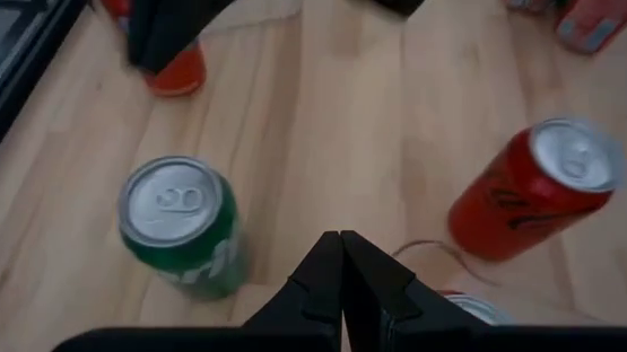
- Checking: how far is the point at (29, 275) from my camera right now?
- 28.2 cm
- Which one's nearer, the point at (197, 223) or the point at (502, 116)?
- The point at (197, 223)
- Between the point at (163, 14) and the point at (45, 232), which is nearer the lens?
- The point at (163, 14)
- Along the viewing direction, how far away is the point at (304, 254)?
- 30.7 cm
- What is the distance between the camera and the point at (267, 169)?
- 34.5 cm
